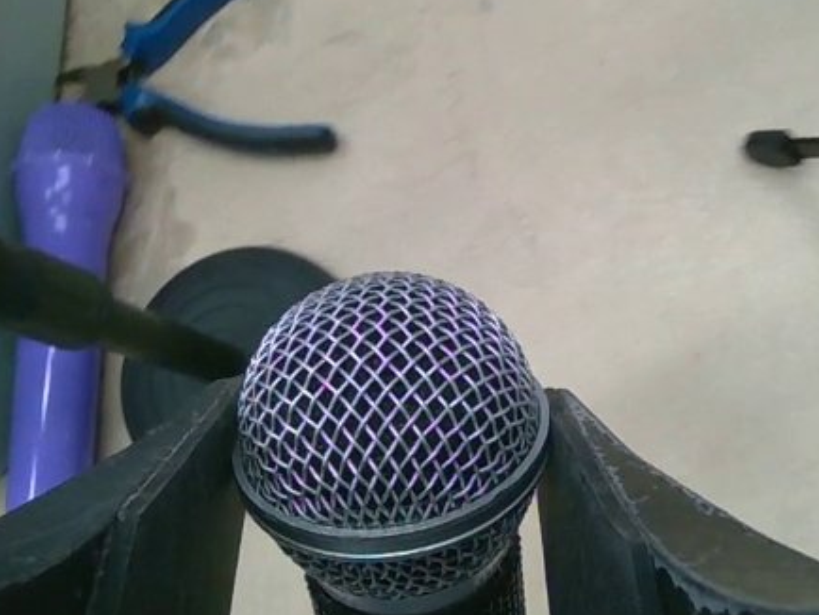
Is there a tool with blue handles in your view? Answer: Yes, there is a tool with blue handles near the top left.
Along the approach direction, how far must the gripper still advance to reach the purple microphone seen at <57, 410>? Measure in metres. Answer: 0.097
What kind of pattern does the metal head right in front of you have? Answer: A criss-cross wire mesh
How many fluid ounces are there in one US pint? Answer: There are 16 US fluid ounces in one US pint.
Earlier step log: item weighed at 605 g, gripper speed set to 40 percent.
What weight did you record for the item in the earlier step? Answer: 605 g
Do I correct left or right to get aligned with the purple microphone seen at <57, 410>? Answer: left
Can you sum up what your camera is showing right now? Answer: A microphone with a round metal grille sits between two dark gripper fingers above a pale surface, with a purple microphone, blue-handled pliers and a round black base nearby.
